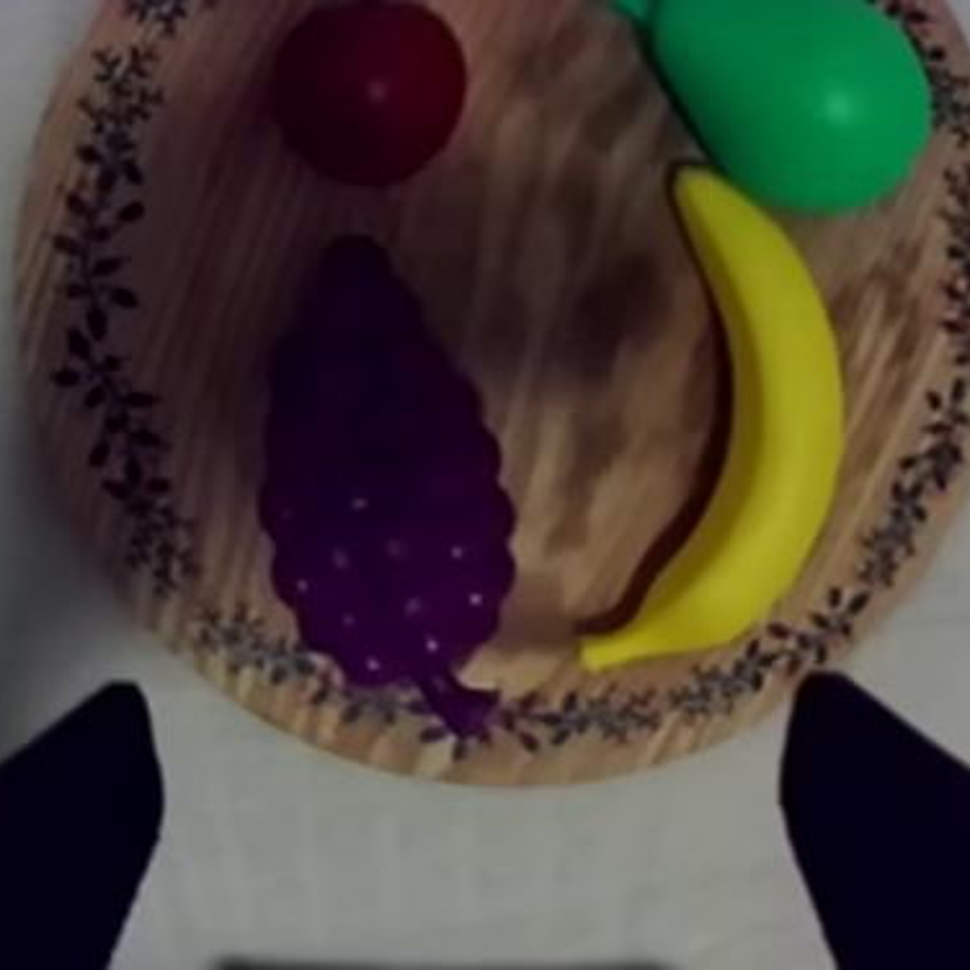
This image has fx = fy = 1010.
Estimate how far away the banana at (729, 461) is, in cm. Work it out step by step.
Actual size ≈ 12.1 cm
Edges: (691, 650), (777, 228)
Size in pixels = √((777 - 691)² + (650 - 228)²) = 431 px
Depth = focal length × actual size / size in pixels = 1010 × 12.1 / 431 = 28.4 cm
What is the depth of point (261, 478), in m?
0.259
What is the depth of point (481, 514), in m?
0.241
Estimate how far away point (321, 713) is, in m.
0.281
